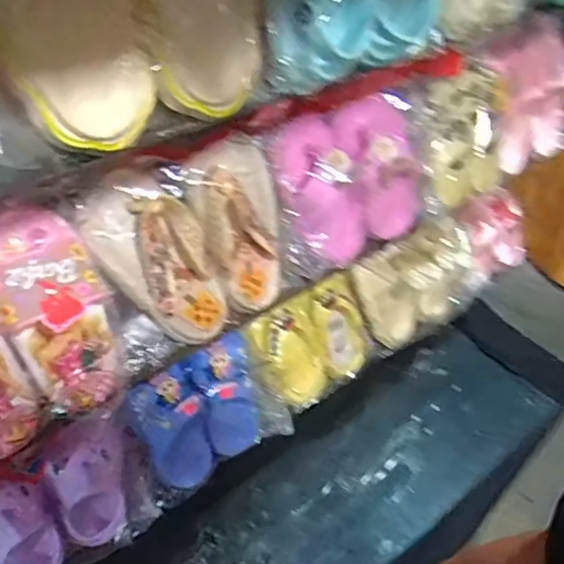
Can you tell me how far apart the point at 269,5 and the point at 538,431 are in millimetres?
899

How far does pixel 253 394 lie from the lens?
666 mm

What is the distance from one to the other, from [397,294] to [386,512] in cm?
33.2

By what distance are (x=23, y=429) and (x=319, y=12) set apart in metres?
0.388

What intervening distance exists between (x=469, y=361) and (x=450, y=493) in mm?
284

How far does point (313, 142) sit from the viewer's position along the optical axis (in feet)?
1.994

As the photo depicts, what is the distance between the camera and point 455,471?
0.952 meters

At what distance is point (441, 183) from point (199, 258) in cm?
33.3

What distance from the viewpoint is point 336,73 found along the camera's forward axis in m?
0.431

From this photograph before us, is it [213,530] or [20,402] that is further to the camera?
[213,530]

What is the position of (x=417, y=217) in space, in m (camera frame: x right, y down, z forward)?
(0.166, -0.079, 0.713)

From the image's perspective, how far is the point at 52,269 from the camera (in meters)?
0.437

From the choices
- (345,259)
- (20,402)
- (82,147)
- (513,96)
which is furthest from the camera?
(513,96)

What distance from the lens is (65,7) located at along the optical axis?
0.304 metres

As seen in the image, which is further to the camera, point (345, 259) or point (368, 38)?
point (345, 259)

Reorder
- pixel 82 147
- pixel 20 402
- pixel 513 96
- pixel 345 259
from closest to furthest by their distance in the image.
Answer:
pixel 82 147, pixel 20 402, pixel 345 259, pixel 513 96

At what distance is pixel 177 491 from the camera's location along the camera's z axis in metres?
0.668

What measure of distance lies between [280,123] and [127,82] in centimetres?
24.8

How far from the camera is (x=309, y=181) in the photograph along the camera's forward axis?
1.873 ft

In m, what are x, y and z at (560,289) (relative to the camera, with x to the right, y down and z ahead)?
(1.034, 0.030, 2.176)

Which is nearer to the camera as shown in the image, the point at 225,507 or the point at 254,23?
the point at 254,23

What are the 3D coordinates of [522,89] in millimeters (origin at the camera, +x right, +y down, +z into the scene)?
(317, -254, 776)

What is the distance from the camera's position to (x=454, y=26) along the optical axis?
51.1 centimetres
